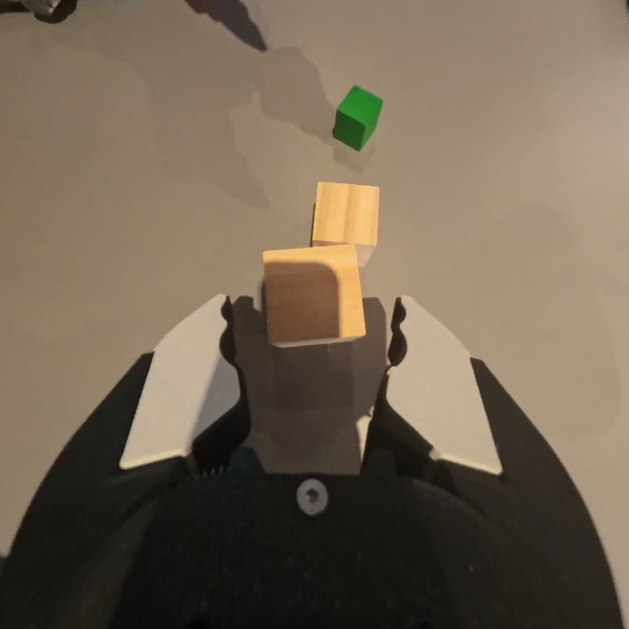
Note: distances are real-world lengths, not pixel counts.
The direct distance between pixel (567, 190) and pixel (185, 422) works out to 29.6 cm.
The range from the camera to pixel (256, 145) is 21.1 cm.
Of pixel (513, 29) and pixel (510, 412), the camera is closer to pixel (510, 412).
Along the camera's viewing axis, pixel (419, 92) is 22.0 cm out.
